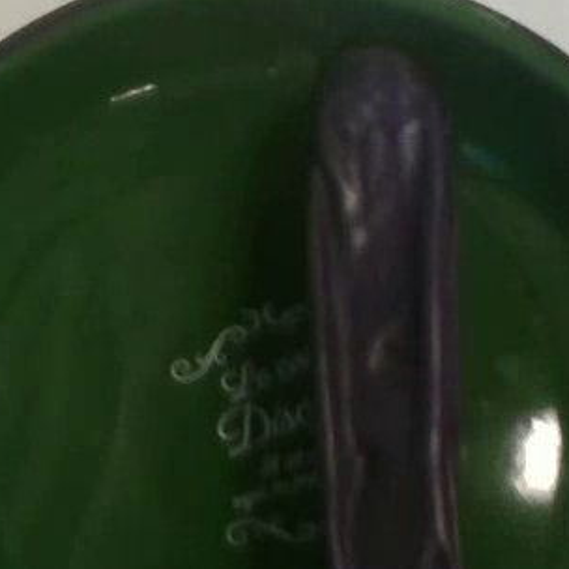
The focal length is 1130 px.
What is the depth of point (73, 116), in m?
0.287
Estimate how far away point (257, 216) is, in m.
0.293
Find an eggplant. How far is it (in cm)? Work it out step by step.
Position in the image: (390, 416)
Opposite edges: (323, 427), (456, 420)
Apparent span = sqrt((456 - 323)^2 + (427 - 420)^2) = 133 px
Physical span: about 2.9 cm
Distance = focal length * physical span / apparent span = 1130 * 2.9 / 133 = 24.6 cm
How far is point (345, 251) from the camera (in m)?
0.254
